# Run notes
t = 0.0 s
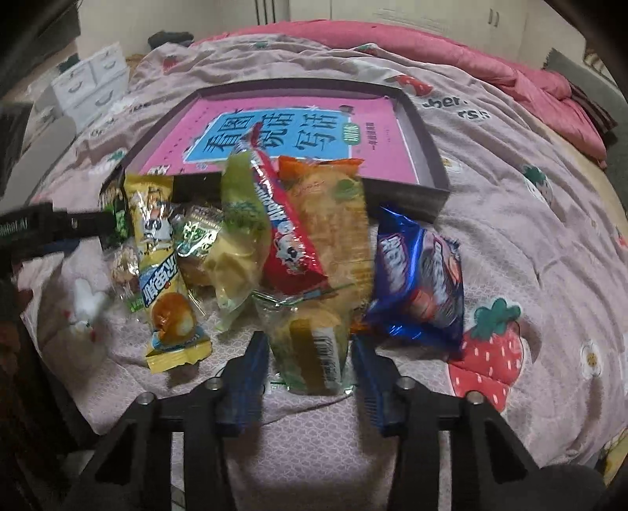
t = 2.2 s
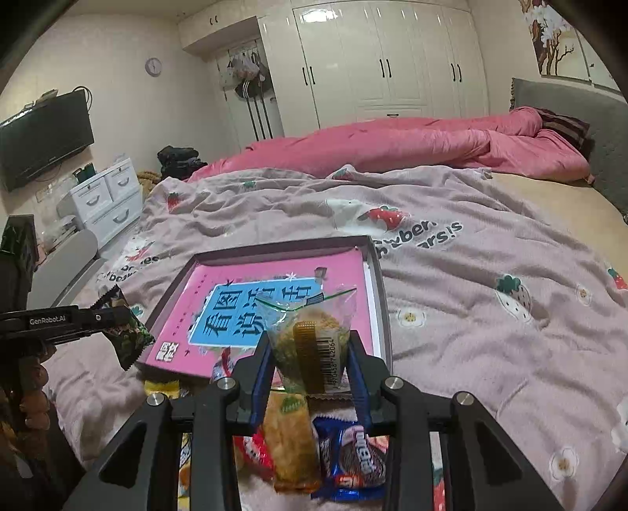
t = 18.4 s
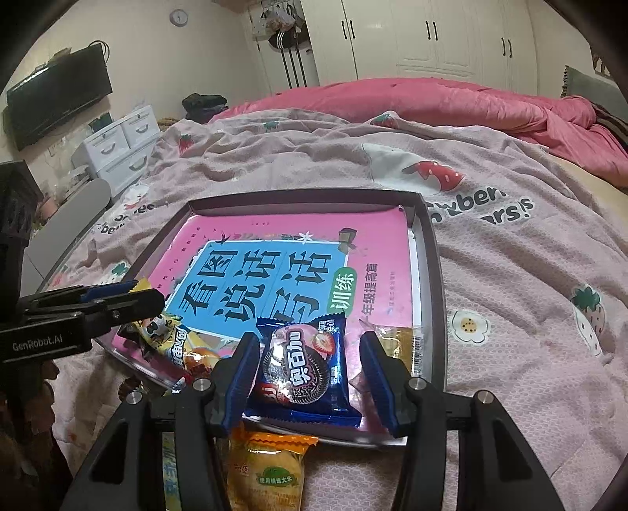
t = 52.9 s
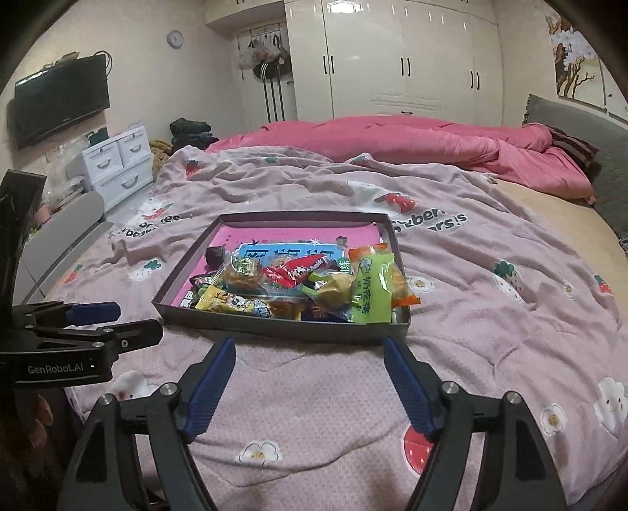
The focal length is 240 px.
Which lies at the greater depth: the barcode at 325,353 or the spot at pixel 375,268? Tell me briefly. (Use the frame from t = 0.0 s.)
The spot at pixel 375,268 sits farther back.
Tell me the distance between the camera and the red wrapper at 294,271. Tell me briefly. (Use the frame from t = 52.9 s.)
Maybe 9.6 in.
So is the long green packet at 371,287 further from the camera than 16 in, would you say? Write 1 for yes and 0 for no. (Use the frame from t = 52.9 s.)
0
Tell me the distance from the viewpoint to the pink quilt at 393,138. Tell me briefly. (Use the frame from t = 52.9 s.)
It's roughly 26.7 in from the lens.
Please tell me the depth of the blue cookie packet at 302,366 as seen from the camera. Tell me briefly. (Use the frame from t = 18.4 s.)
5.1 in, roughly.
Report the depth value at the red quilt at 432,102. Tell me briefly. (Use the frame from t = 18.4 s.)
Looks like 17.4 in.
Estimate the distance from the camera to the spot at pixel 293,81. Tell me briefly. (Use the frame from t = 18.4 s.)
94.4 in or so.
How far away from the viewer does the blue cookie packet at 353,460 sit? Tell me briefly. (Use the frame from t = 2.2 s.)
Approximately 5.0 in.
